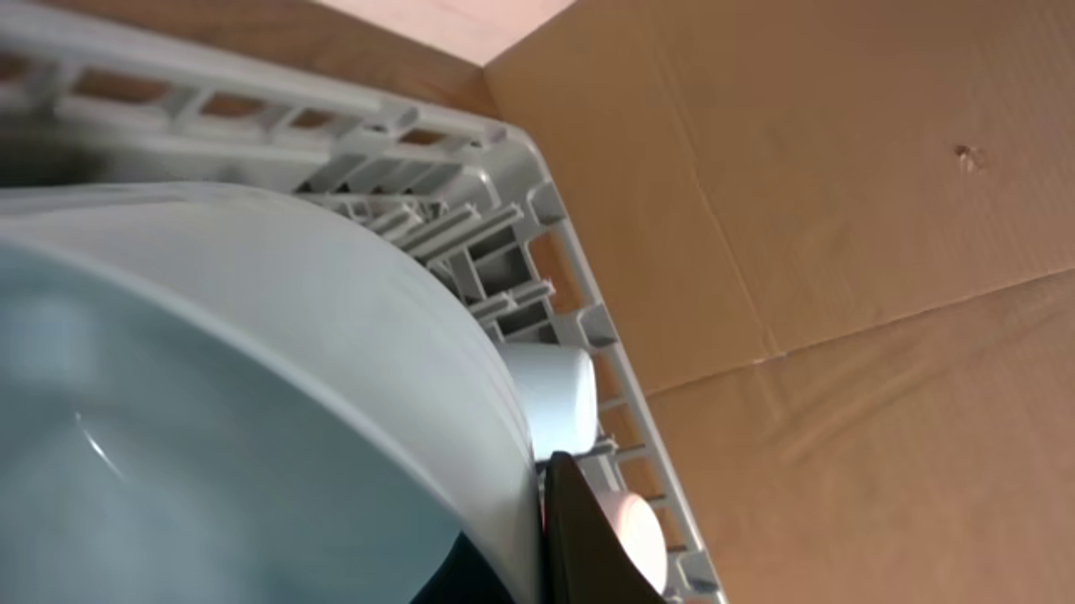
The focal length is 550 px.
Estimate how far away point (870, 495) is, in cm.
50.1
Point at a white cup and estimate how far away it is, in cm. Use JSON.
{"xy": [550, 369], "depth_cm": 29.5}
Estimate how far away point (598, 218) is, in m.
0.575
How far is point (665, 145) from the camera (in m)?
0.529
